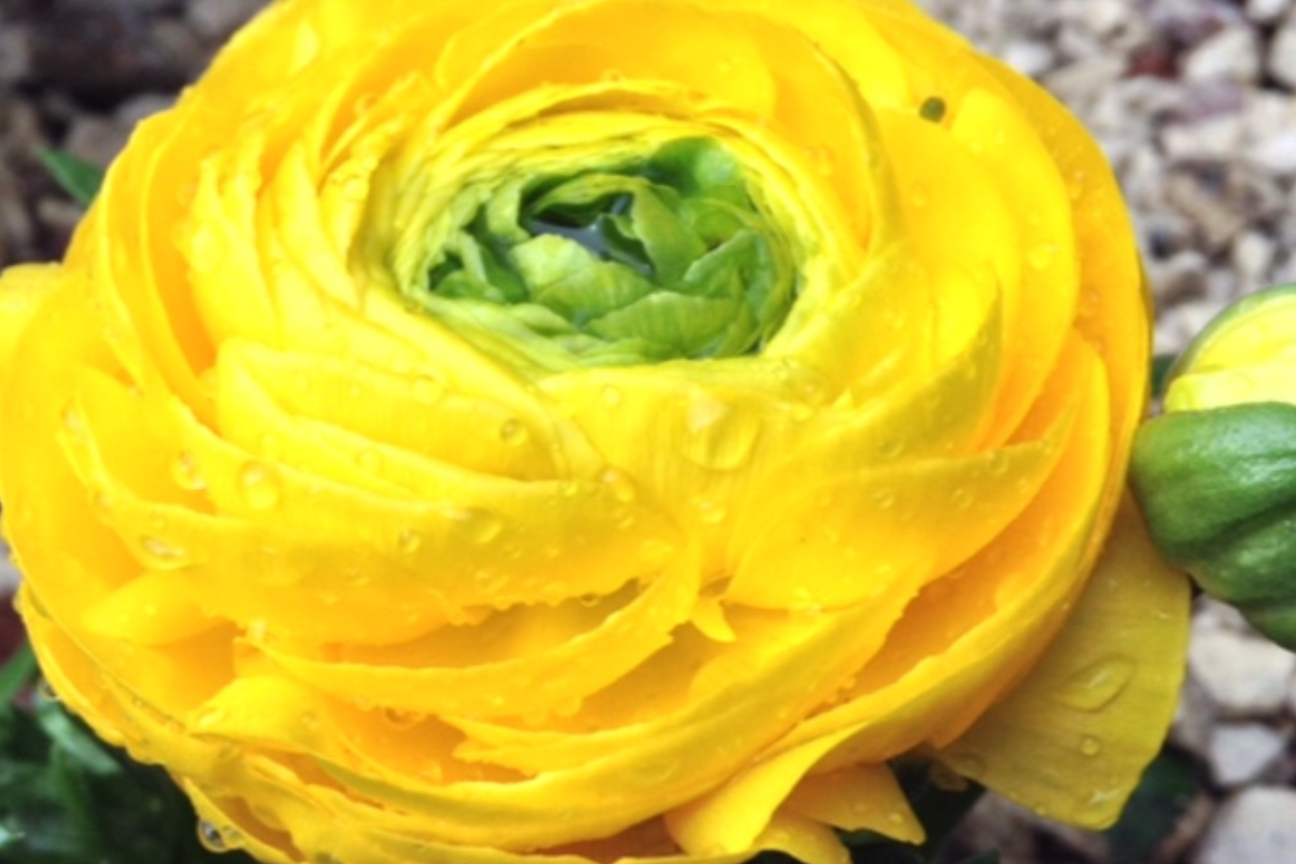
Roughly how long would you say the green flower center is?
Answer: I'd guess 25 mm.
